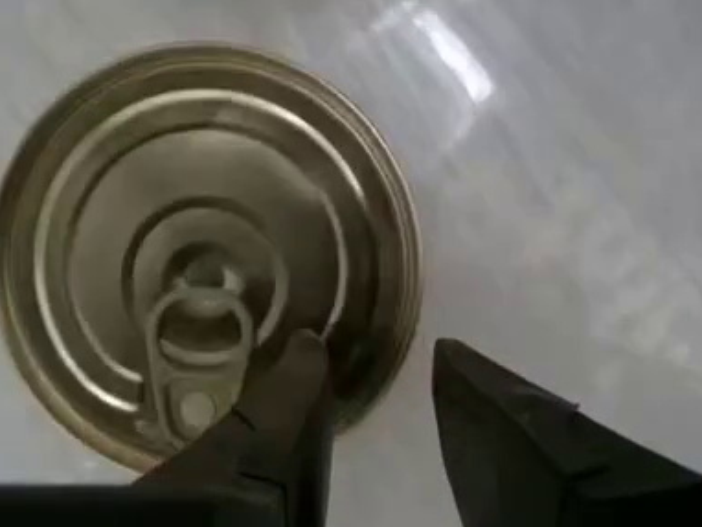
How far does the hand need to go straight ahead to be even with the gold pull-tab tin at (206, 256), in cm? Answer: 2.7 cm
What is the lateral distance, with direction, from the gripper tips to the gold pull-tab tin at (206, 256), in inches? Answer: 1.5 in left
